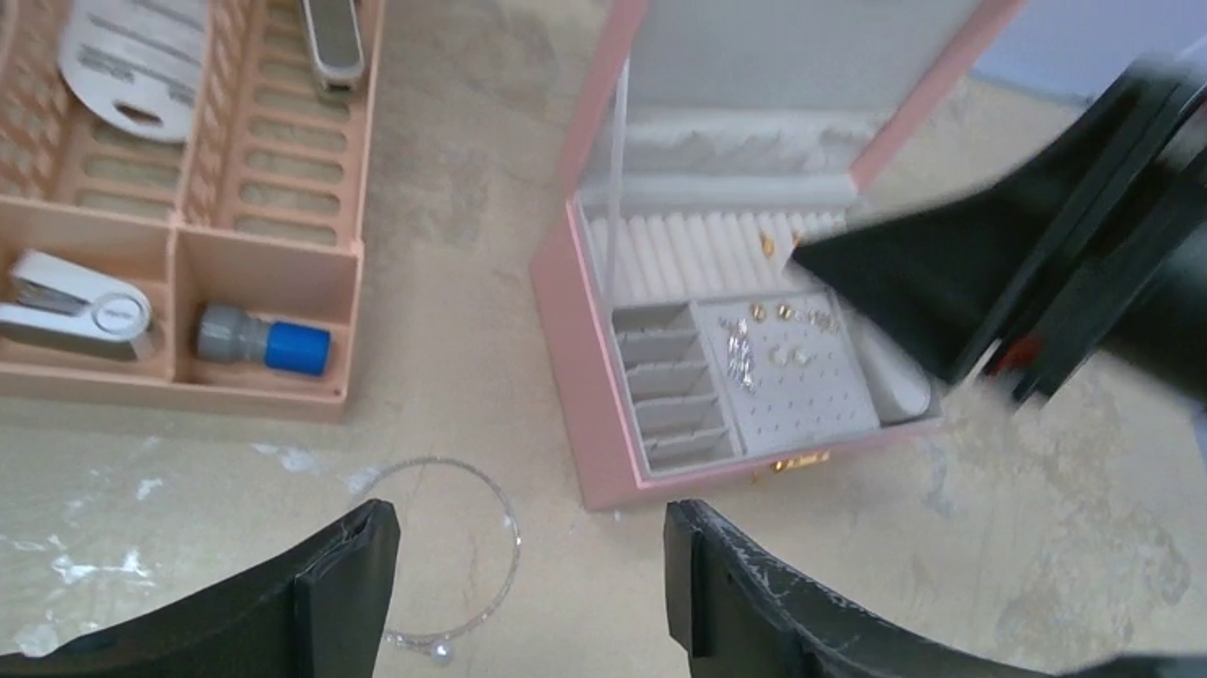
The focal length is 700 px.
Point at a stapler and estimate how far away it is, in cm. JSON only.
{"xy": [80, 312], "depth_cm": 32.3}
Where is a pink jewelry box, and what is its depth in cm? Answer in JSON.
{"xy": [760, 98], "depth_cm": 40.5}
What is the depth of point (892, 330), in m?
0.243
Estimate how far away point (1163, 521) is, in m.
0.623
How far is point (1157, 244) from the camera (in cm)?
18.0
